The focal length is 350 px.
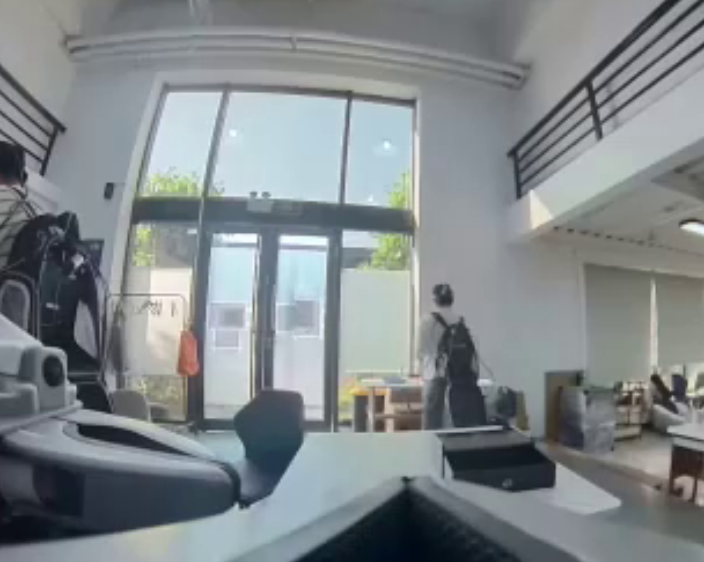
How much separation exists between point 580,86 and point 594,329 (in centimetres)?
331.4

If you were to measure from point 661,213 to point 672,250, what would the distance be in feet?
7.627

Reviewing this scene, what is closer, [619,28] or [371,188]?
[619,28]

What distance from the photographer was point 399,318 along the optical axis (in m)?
4.318

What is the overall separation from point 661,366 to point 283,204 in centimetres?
642.5

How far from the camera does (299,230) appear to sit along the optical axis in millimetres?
4420

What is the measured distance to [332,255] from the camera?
4.387 meters

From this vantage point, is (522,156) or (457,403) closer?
(457,403)

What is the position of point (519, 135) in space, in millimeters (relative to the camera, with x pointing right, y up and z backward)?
(2329, 2139, -4434)

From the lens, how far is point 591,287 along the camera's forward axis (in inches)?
171.68

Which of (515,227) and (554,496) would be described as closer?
(554,496)

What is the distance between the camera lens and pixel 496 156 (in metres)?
4.489

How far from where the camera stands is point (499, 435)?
2.729 feet

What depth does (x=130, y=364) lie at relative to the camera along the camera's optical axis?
3962 millimetres

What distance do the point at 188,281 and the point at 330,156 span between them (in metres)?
2.404

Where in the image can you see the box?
(501, 463)

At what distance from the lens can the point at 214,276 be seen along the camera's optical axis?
426.9 cm

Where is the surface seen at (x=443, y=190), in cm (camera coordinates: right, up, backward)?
(116.5, 119.1, -436.6)
